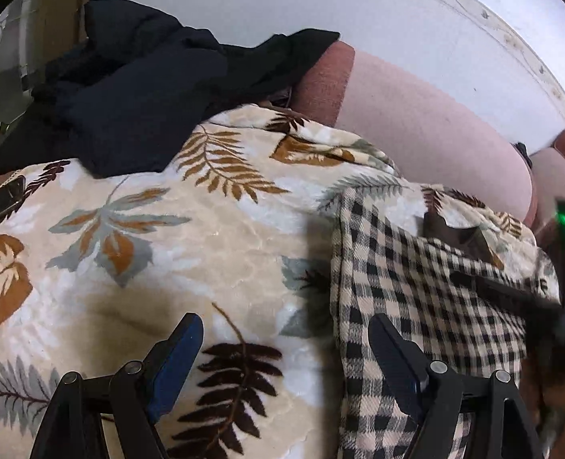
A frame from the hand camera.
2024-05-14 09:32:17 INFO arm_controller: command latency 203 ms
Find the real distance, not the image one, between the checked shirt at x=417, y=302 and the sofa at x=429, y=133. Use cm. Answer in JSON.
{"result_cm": 41.4}
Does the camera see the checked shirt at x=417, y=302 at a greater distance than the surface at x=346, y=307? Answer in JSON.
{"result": true}
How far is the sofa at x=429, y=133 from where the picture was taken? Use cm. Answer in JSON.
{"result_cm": 44.6}
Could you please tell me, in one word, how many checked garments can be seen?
One
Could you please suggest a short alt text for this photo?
Clothes on leaf-print upholstery
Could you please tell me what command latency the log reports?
The log reports a command latency of 203 ms.
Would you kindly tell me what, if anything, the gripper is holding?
The gripper does not appear to be holding anything.
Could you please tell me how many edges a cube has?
Twelve edges
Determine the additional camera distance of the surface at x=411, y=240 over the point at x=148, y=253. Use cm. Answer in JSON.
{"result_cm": 7.0}
